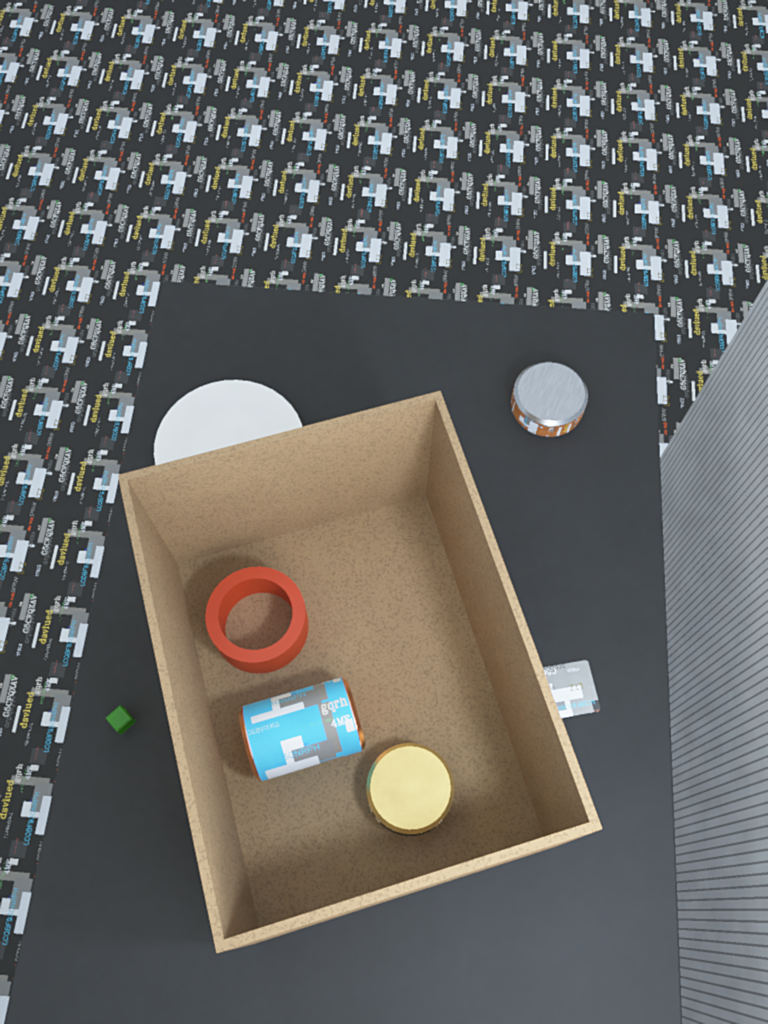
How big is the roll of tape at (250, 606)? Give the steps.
Real size ≈ 10.9 cm
Endpoints: (231, 574), (285, 665)
Size in pixels = √((285 - 231)² + (665 - 574)²) = 106 px
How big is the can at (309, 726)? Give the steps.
Real size ≈ 10.7 cm
Endpoints: (245, 745), (356, 713)
Size in pixels = √((356 - 245)² + (745 - 713)²) = 116 px
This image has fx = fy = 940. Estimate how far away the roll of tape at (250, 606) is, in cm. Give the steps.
Depth = focal length × real size / size in pixels = 940 × 10.9 / 106 = 96.7 cm
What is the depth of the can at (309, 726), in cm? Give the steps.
Depth = focal length × real size / size in pixels = 940 × 10.7 / 116 = 86.7 cm
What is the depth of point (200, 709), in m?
0.893
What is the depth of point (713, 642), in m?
1.200
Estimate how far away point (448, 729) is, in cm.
95.8
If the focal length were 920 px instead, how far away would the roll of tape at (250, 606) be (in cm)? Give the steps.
Depth = focal length × real size / size in pixels = 920 × 10.9 / 106 = 94.6 cm
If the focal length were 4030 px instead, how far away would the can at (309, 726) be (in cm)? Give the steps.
Depth = focal length × real size / size in pixels = 4030 × 10.7 / 116 = 371.7 cm
